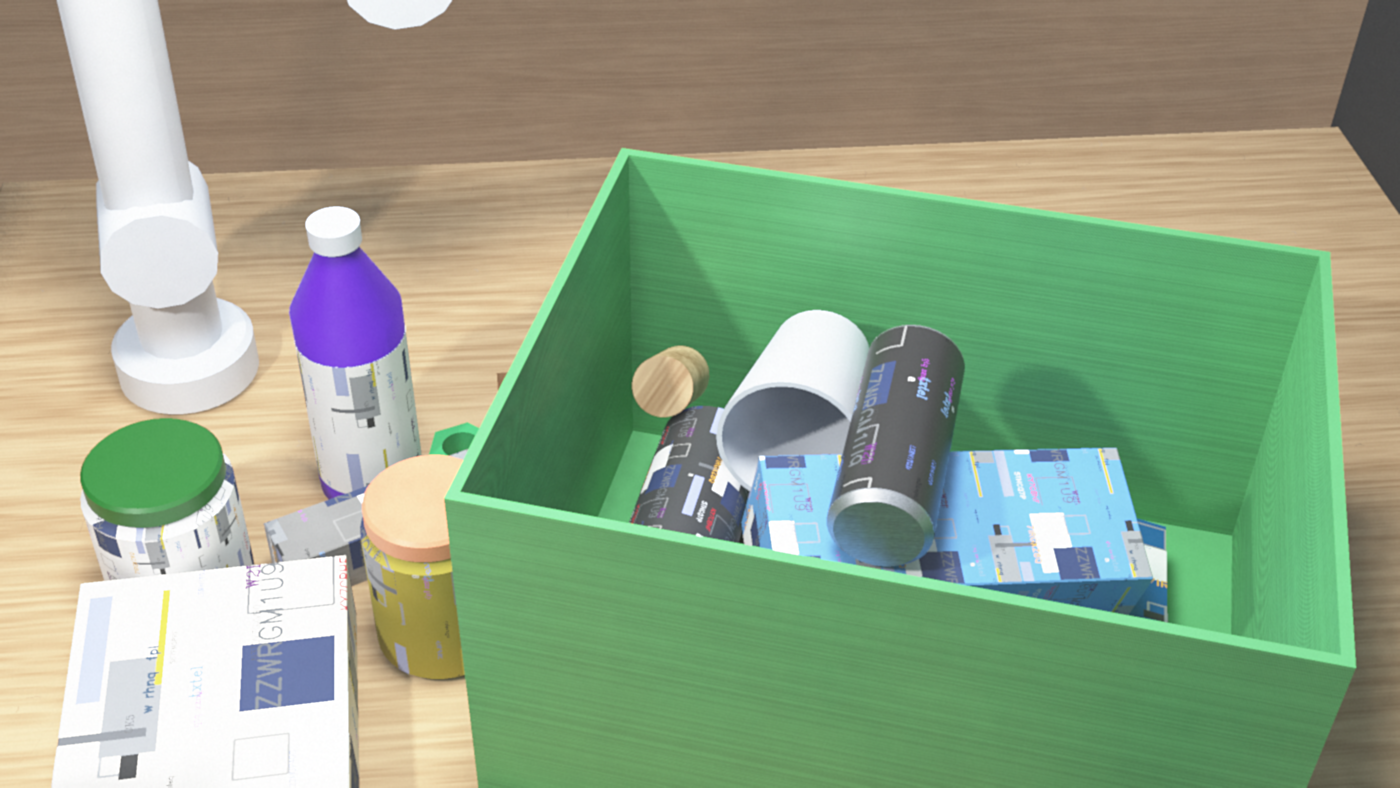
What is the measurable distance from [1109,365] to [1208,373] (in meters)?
0.056

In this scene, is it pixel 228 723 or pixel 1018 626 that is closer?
pixel 1018 626

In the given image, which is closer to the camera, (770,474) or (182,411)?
(770,474)

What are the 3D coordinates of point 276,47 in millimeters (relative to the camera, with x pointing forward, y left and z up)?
(2802, 697, 570)

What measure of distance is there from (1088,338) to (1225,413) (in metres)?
0.095

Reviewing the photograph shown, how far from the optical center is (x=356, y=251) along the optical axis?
97.6cm

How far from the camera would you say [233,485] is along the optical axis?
0.978 metres

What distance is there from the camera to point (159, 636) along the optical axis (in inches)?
36.54

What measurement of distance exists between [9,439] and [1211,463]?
770 millimetres

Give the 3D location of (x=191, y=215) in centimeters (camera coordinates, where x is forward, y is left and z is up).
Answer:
(106.2, 31.7, 11.1)

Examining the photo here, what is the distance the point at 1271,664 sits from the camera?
717 mm

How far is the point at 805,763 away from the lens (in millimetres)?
836

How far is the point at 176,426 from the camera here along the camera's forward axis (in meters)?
0.986

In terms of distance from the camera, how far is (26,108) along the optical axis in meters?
2.650

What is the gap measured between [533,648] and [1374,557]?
55.0cm

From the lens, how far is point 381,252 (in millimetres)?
1283
